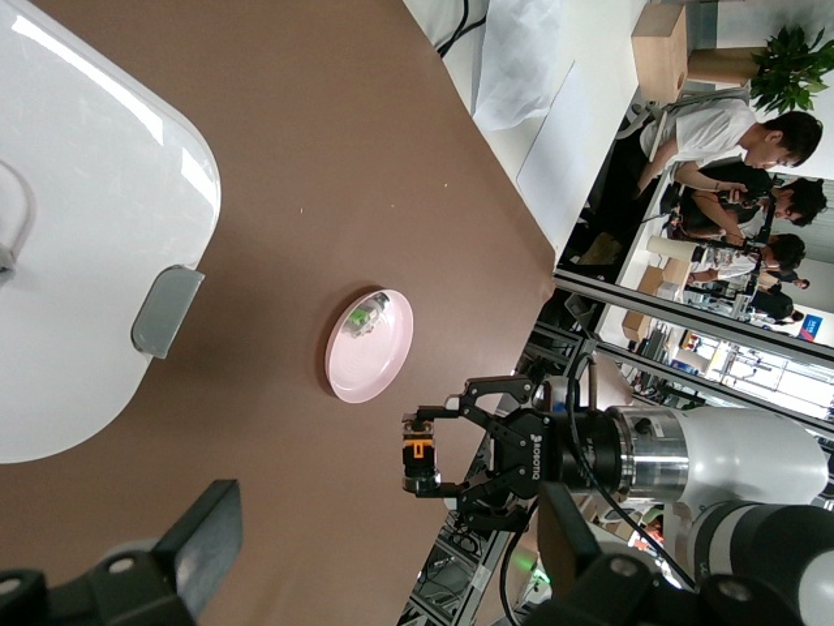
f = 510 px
The along-axis distance from the fingertips to the box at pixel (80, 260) works out to 133 millimeters.
Aiming the tool tip at the box without moving forward requires 187 millimeters left and 85 millimeters up.
